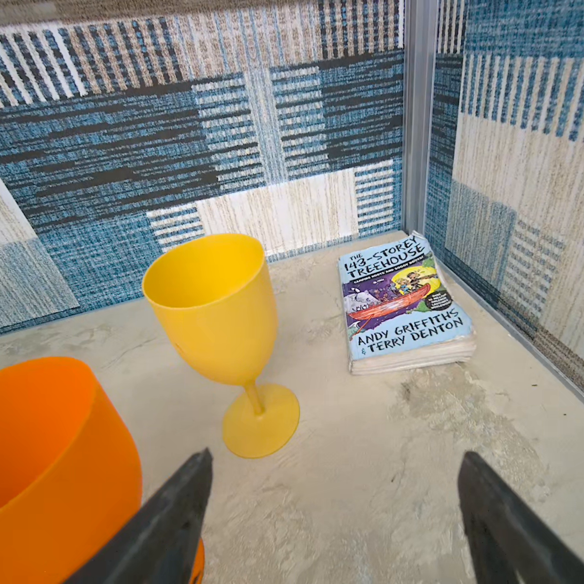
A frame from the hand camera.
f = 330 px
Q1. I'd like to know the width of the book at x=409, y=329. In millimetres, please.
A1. It measures about 123 millimetres.

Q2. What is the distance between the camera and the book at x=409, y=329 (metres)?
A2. 0.352 metres or so.

